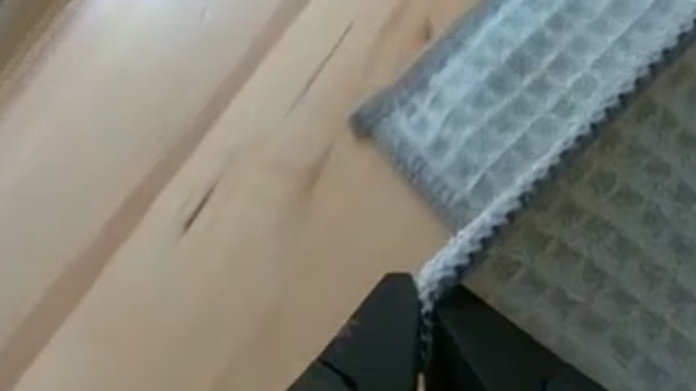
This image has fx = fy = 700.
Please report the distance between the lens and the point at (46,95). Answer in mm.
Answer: 189 millimeters
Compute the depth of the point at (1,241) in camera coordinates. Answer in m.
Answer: 0.177 meters
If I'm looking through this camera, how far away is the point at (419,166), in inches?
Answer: 6.0 inches
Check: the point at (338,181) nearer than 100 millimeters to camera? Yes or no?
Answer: no
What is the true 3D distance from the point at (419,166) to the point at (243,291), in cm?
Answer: 4.8 centimeters
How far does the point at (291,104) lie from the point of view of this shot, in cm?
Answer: 16.8 centimeters
